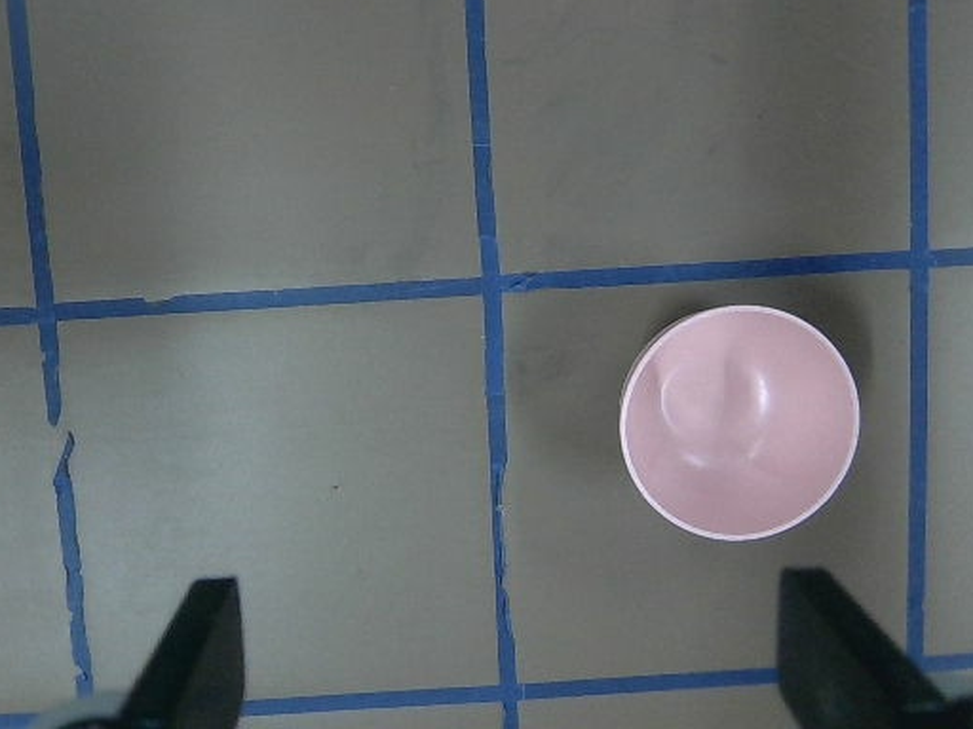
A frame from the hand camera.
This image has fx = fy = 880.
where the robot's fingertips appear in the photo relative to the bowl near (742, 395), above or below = Below
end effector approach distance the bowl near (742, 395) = 32.3 centimeters
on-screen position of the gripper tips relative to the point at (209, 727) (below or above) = Above
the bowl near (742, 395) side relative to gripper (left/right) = Right
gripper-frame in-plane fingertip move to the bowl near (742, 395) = 15.2 centimeters right, then 4.2 centimeters down
